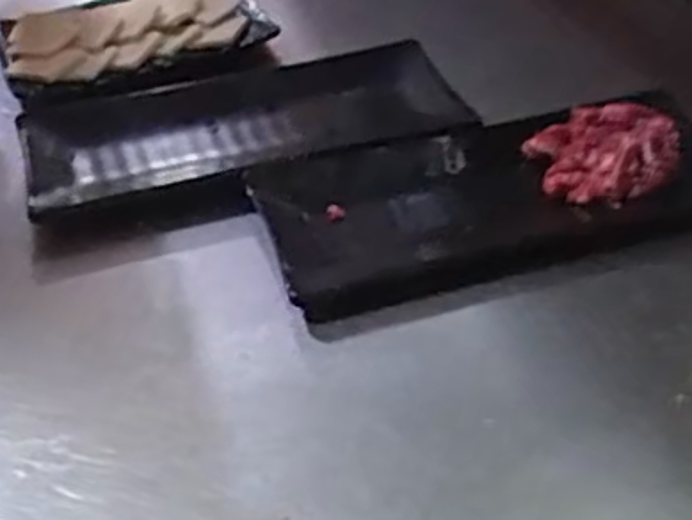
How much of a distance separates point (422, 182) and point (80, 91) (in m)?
0.273

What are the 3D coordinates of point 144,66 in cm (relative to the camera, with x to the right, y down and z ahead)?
(-15.3, -14.7, 75.0)

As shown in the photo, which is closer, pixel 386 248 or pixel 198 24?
pixel 386 248

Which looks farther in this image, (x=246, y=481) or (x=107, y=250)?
(x=107, y=250)

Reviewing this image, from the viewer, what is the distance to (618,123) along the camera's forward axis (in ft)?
2.090

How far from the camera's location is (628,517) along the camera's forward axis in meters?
0.442

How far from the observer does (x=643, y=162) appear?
0.602 metres

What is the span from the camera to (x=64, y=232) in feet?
1.985

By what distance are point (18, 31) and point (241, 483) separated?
463 millimetres

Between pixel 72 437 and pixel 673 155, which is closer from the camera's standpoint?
pixel 72 437

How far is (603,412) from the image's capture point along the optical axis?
485 millimetres

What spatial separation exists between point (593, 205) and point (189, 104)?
297 millimetres

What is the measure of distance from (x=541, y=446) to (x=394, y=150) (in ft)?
0.784

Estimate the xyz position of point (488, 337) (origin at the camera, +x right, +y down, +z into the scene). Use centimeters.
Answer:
(7.6, 4.2, 52.8)

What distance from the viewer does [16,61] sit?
74.2 cm

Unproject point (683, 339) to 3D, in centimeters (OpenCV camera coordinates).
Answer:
(18.2, 4.3, 52.9)

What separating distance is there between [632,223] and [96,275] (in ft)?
1.048

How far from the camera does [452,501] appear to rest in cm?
45.0

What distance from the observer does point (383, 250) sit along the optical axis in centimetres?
56.6

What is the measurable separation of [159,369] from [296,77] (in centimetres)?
28.9

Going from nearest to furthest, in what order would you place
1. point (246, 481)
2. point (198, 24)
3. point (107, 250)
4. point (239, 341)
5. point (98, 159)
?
point (246, 481) → point (239, 341) → point (107, 250) → point (98, 159) → point (198, 24)

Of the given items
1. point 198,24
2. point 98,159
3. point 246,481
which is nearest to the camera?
point 246,481

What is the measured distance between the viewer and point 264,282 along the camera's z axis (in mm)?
555
